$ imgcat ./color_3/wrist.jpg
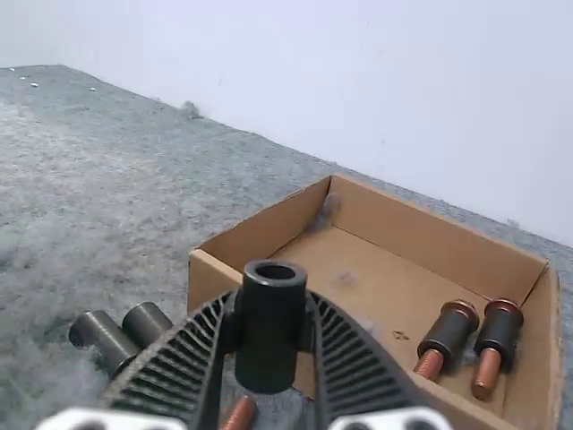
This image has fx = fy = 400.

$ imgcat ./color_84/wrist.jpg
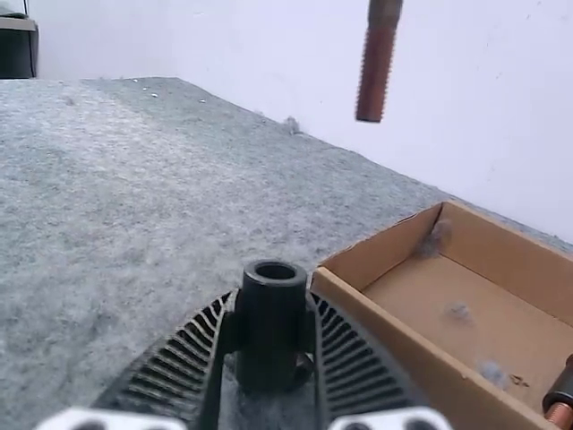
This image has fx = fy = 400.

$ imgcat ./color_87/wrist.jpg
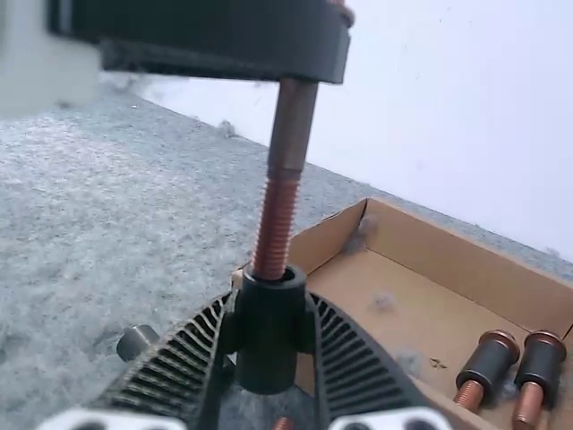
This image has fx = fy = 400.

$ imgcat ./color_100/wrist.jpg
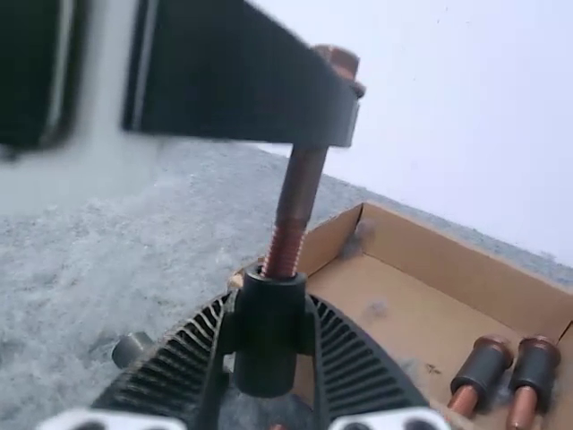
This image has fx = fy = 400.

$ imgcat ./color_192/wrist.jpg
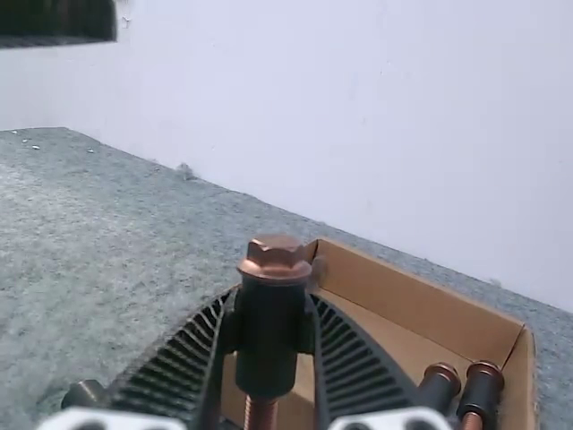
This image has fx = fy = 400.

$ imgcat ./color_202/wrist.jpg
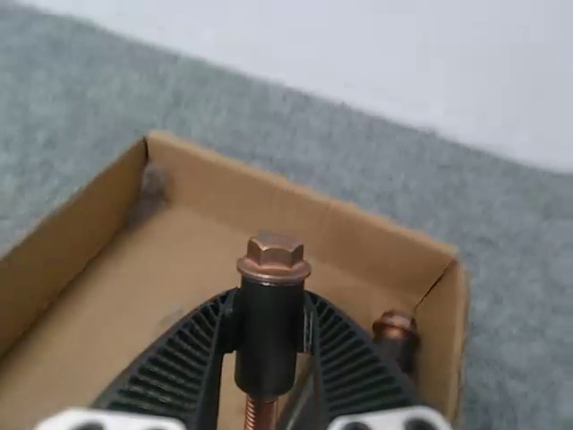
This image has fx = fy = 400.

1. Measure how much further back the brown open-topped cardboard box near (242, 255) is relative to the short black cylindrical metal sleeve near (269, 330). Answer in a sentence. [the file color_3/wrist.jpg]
Depth difference is 12.0 centimetres.
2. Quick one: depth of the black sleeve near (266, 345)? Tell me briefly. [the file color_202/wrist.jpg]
Looks like 11.2 centimetres.
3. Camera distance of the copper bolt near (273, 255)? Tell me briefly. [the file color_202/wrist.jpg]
Looks like 10.9 centimetres.
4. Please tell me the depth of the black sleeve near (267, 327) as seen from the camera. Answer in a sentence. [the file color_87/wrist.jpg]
It's about 11.0 centimetres away.
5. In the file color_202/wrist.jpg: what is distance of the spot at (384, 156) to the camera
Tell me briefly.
27.0 centimetres from the camera.
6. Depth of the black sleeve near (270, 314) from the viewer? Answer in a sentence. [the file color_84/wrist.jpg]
I'd say 11.6 centimetres.
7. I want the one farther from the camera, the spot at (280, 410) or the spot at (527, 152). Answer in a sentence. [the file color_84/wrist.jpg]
The spot at (527, 152) is the farther one.
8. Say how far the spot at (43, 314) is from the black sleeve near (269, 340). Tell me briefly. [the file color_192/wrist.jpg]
~19.0 centimetres
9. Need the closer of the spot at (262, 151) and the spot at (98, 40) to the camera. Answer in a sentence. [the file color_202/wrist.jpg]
It's the spot at (262, 151).
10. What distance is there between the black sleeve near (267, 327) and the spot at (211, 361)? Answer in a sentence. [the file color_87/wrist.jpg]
I'd say 2.1 centimetres.
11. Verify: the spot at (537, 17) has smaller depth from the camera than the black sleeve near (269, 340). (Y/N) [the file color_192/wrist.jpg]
N
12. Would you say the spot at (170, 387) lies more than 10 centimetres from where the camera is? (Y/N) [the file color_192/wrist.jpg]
N
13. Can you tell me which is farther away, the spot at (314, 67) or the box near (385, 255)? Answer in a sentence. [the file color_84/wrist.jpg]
The spot at (314, 67) is the farther one.
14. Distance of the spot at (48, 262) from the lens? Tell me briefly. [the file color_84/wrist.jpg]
About 22.1 centimetres.
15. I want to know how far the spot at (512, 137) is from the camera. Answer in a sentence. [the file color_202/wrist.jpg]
I'd estimate 28.3 centimetres.
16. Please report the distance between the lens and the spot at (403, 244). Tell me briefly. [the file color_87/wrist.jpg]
29.1 centimetres, roughly.
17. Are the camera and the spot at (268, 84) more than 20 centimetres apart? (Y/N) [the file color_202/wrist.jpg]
Y
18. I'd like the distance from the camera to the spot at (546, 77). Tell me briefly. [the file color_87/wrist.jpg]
33.4 centimetres, roughly.
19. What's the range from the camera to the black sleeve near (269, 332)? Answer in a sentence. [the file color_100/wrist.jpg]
Its depth is about 11.5 centimetres.
